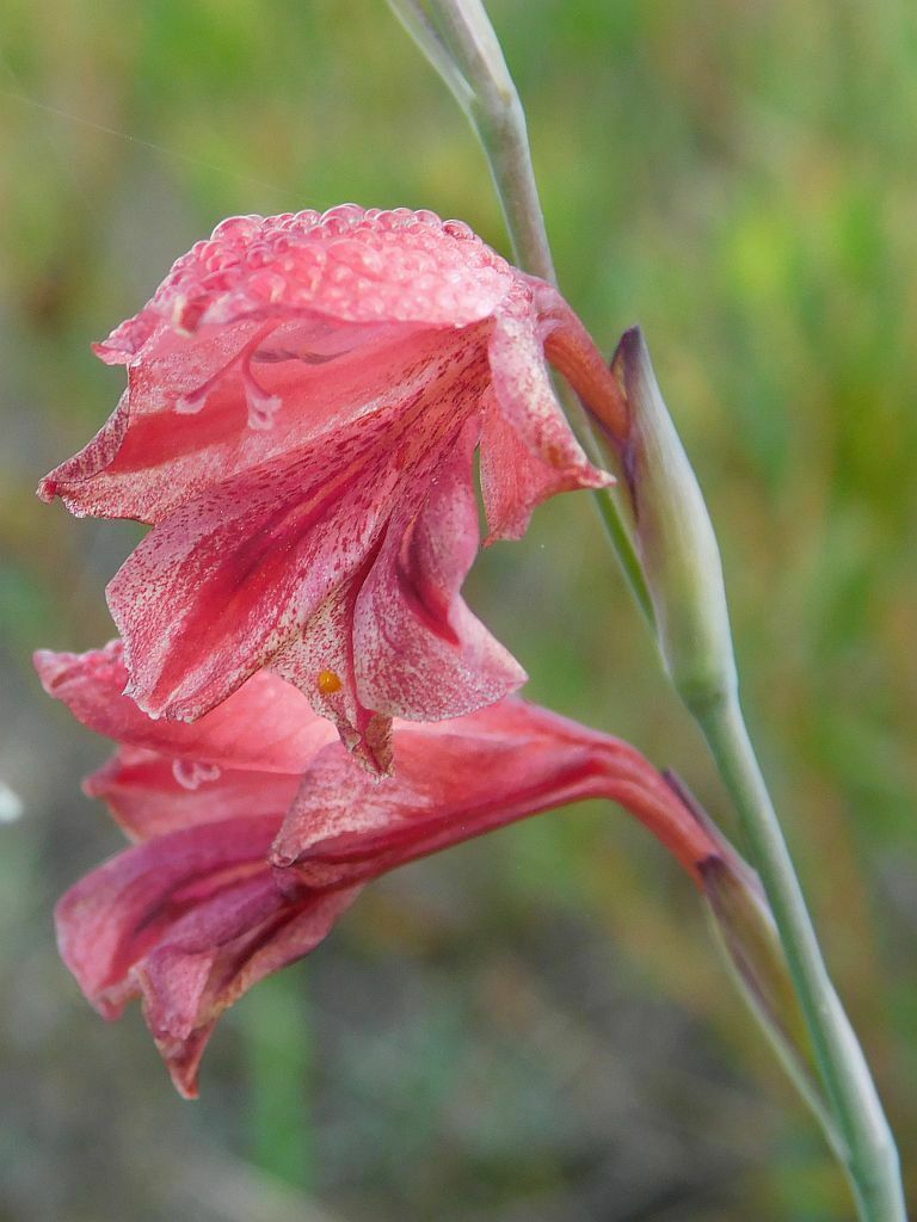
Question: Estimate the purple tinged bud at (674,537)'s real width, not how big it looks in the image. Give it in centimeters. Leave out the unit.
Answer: 0.7

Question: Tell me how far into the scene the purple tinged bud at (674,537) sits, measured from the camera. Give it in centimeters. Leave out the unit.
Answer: 20.1

